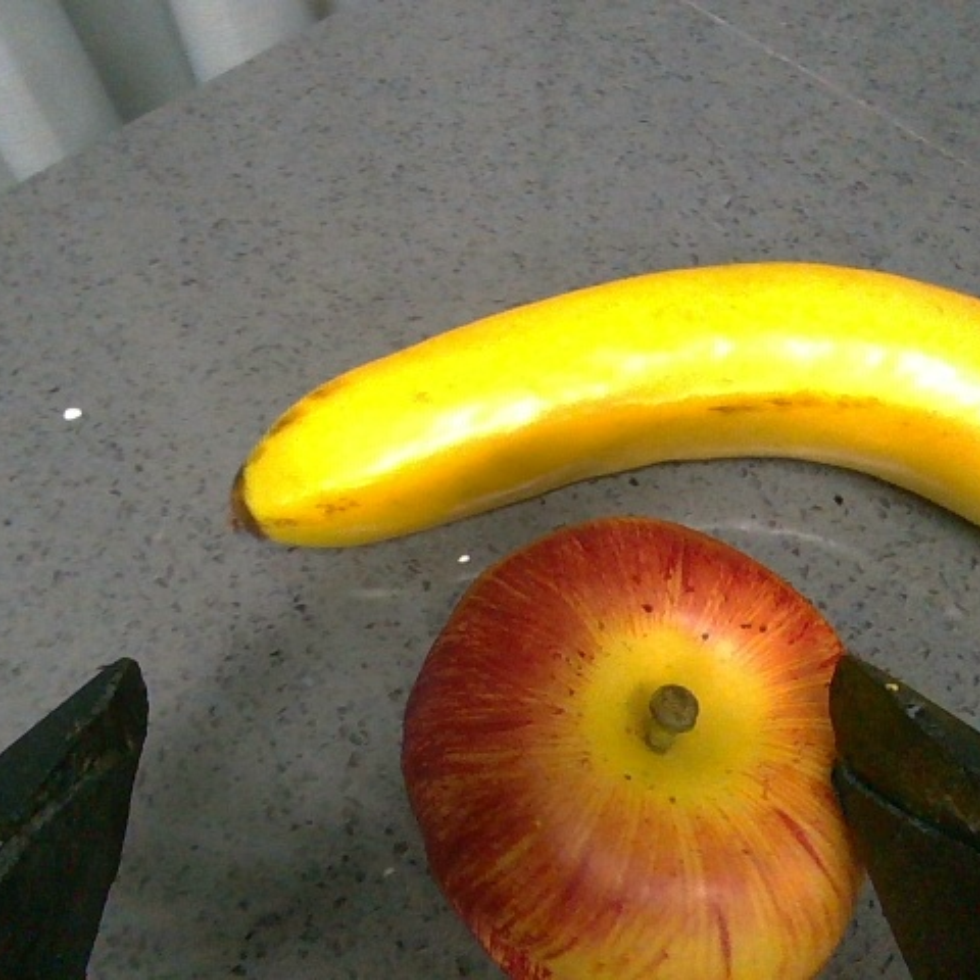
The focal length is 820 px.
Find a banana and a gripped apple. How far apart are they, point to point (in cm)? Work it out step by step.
Banana: at (911, 382), depth ≈ 15.8 cm
Gripped apple: at (619, 746), depth ≈ 9.9 cm
Gap in the image plane ≈ 9.0 cm
Depth gap = 15.8 − 9.9 = 5.9 cm
Distance = √(gap in the image plane² + depth gap²) = √(9.0² + 5.9²) = 10.8 cm
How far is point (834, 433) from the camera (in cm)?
16.6
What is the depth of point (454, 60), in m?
0.28
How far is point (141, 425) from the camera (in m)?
0.22
